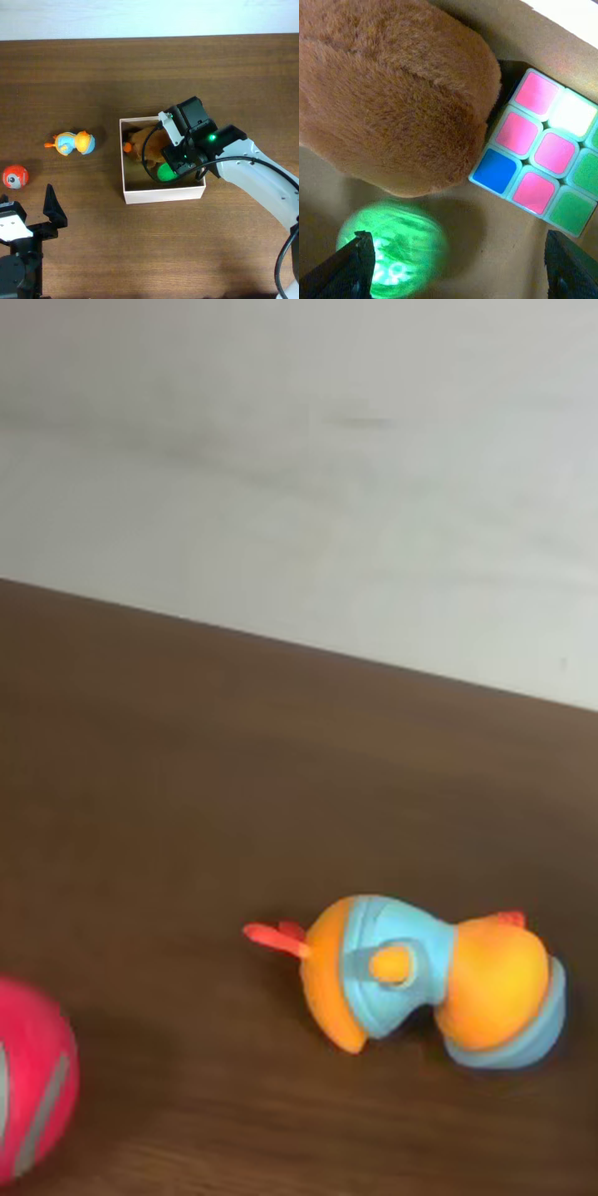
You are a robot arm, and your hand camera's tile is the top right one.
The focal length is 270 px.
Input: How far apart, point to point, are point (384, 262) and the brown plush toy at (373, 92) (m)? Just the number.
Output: 0.112
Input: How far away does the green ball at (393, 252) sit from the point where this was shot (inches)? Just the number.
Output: 6.1
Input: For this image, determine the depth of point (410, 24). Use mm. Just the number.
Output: 75
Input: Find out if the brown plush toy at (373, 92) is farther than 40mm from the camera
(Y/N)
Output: Y
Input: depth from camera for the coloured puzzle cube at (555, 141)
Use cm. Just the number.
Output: 10.6
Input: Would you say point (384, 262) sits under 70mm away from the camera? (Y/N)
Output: N
